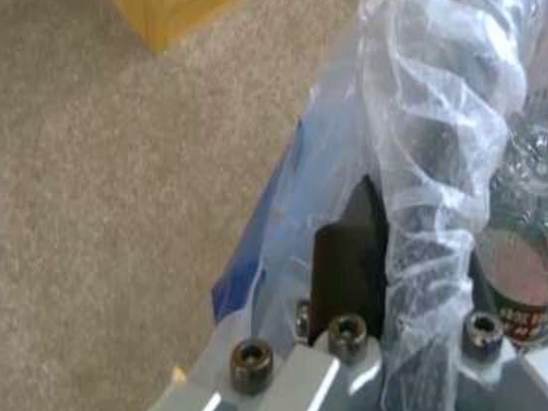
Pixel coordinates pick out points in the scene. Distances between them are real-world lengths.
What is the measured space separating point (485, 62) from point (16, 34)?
2.157 ft

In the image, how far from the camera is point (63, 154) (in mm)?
577

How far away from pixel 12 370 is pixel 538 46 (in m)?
0.47

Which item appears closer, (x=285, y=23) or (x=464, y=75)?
(x=464, y=75)

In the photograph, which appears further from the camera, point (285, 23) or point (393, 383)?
point (285, 23)

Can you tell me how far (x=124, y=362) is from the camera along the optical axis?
479mm

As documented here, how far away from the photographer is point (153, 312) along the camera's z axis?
50.7 centimetres

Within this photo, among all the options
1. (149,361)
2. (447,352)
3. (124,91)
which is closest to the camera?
(447,352)

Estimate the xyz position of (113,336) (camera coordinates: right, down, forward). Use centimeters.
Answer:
(-15.4, 9.6, 49.0)

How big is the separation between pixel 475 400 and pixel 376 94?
62 mm

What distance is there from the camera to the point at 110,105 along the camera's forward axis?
2.023 ft

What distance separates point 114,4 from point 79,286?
12.02 inches

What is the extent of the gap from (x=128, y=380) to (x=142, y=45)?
0.34m

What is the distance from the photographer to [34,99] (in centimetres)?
60.6

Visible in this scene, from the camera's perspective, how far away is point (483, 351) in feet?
0.31

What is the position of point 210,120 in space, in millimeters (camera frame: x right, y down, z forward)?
(-77, -80, 624)

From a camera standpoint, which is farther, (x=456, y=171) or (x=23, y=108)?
(x=23, y=108)

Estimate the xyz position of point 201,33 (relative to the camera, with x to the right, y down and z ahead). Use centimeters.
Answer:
(-9.5, -17.5, 67.3)

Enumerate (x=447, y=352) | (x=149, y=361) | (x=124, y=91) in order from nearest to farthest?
(x=447, y=352) < (x=149, y=361) < (x=124, y=91)

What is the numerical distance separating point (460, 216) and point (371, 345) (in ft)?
0.10

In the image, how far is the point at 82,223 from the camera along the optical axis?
543 mm

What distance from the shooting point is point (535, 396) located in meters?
0.08

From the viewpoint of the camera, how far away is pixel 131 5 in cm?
63.4
